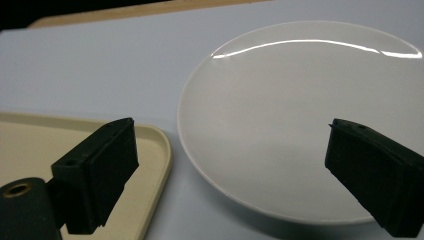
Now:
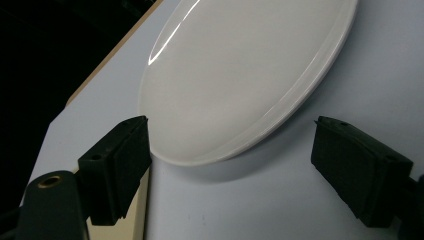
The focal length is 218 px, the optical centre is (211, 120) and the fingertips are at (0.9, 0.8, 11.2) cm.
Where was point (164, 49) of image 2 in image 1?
[238, 55]
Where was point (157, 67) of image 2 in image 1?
[219, 66]
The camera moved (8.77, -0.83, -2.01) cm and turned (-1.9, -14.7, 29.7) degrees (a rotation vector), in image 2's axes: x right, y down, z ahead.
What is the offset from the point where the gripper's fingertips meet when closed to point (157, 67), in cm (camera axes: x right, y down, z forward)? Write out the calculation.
In image 1: (219, 66)
Lens distortion: small
Without the rotation = (219, 66) rotated by (1.9, 14.7, -29.7) degrees = (243, 46)
Parallax in x = 243 - 157 = 86 px
Pixels from centre = 243 - 211 = 32 px
Depth = (focal length * move right - pixels from centre * move ahead) / parallax = (218 * 8.77 - 32 * (-2.01)) / 86 = (1911.86 - (-64.32)) / 86 = 1976.18 / 86 = 23.0 cm
Right of the camera = (x - centre x) * depth / focal length = (157 - 211) * 23.0 / 218 = -5.7 cm
Down from the camera = (y - centre y) * depth / focal length = (67 - 120) * 23.0 / 218 = -5.6 cm
Offset = (right, down, depth) - fingertips = (-5.7, -5.6, 23.0) - (0.9, 0.8, 11.2) = (-6.6, -6.4, 11.8) cm
Would closing now pinch that exact spot? no
